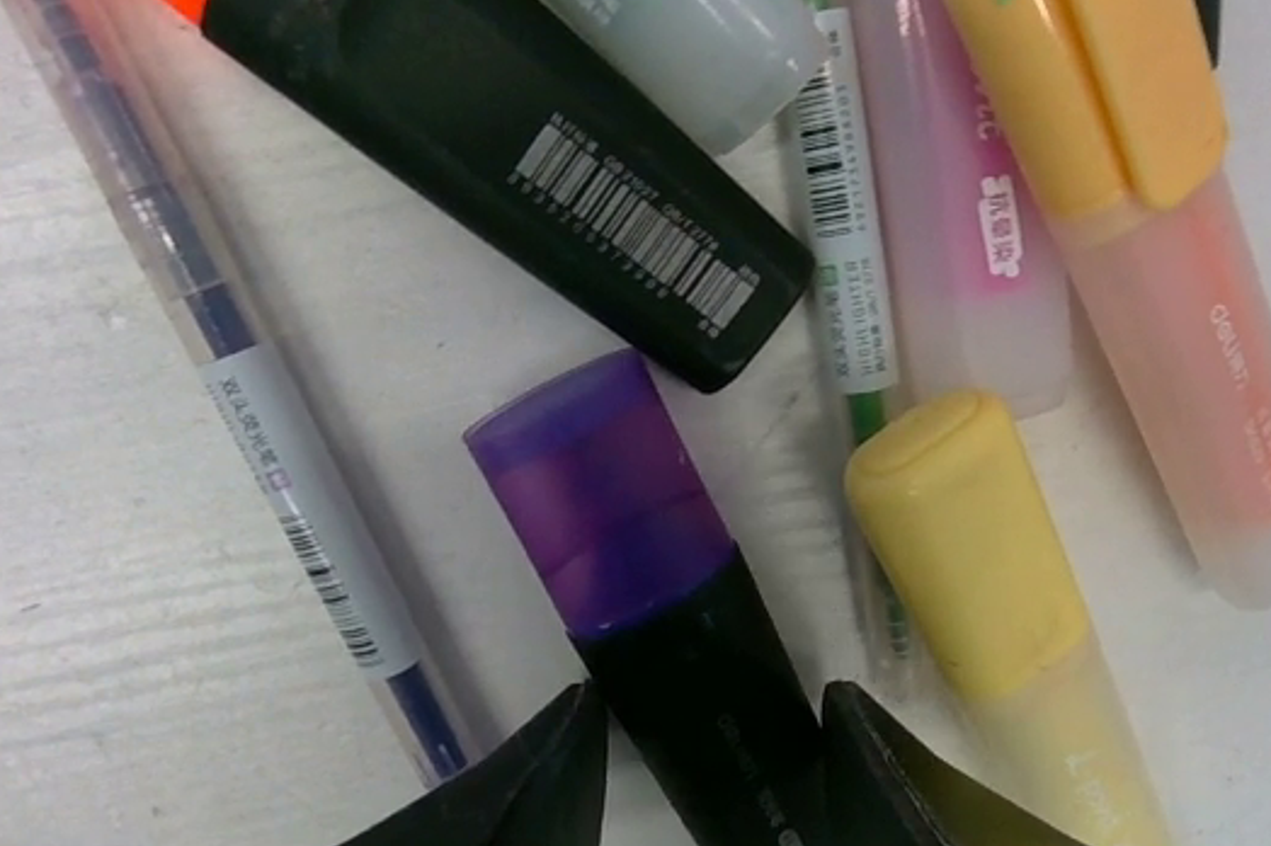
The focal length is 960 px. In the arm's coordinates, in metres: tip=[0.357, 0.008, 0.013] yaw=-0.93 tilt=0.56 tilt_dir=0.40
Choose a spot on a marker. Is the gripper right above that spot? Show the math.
Marker: pixel (163, 219)
Spot straight below the gripper: (711, 658)
Offset right in the picture ≈ -0.068 m
Offset up in the picture ≈ 0.066 m
Picture right, in the arm's axes = (cos(yaw), sin(yaw)) = (cos(-0.93), sin(-0.93)) = (0.598, -0.802)
Picture up, in the arm's axes = (-sin(yaw), cos(yaw)) = (0.802, 0.598)
Move = offset right · picture right + offset up · picture up = -0.068 · (0.598, -0.802) + 0.066 · (0.802, 0.598) = (0.012, 0.094) m
Target = tip + move = (0.357, 0.008) + (0.012, 0.094) = (0.369, 0.102) m
Length of the move = √(0.012² + 0.094²) = 0.095 m
Lined up (within 0.02 m)? 0.095 ≥ 0.02, so no
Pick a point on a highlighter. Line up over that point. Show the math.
Highlighter: pixel (947, 498)
Spot straight below the gripper: (711, 658)
Offset right in the picture ≈ 0.028 m
Offset up in the picture ≈ 0.031 m
Picture right, in the arm's axes = (cos(yaw), sin(yaw)) = (cos(-0.93), sin(-0.93)) = (0.598, -0.802)
Picture up, in the arm's axes = (-sin(yaw), cos(yaw)) = (0.802, 0.598)
Move = offset right · picture right + offset up · picture up = 0.028 · (0.598, -0.802) + 0.031 · (0.802, 0.598) = (0.042, -0.004) m
Target = tip + move = (0.357, 0.008) + (0.042, -0.004) = (0.399, 0.004) m
Length of the move = √(0.042² + (-0.004)²) = 0.042 m
Lined up before the move (within 0.02 m)? 0.042 ≥ 0.02, so no
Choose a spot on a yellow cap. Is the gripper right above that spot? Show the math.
Yellow cap: pixel (1085, 44)
Spot straight below the gripper: (711, 658)
Offset right in the picture ≈ 0.038 m
Offset up in the picture ≈ 0.085 m
Picture right, in the arm's axes = (cos(yaw), sin(yaw)) = (cos(-0.93), sin(-0.93)) = (0.598, -0.802)
Picture up, in the arm's axes = (-sin(yaw), cos(yaw)) = (0.802, 0.598)
Move = offset right · picture right + offset up · picture up = 0.038 · (0.598, -0.802) + 0.085 · (0.802, 0.598) = (0.091, 0.020) m
Target = tip + move = (0.357, 0.008) + (0.091, 0.020) = (0.448, 0.028) m
Length of the move = √(0.091² + 0.020²) = 0.093 m
Lined up (within 0.02 m)? 0.093 ≥ 0.02, so no
